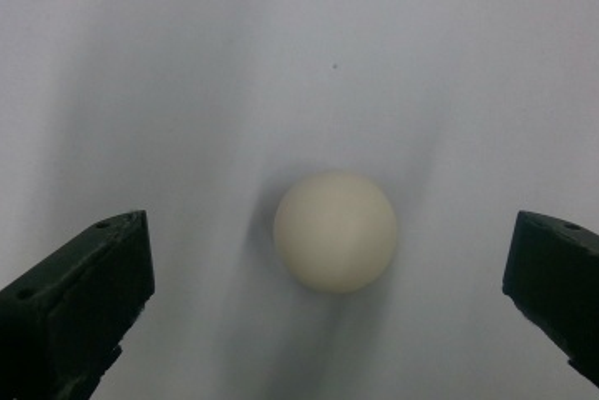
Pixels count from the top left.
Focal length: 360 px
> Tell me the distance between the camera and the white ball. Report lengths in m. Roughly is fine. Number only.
0.10
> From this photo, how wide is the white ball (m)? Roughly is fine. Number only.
0.04
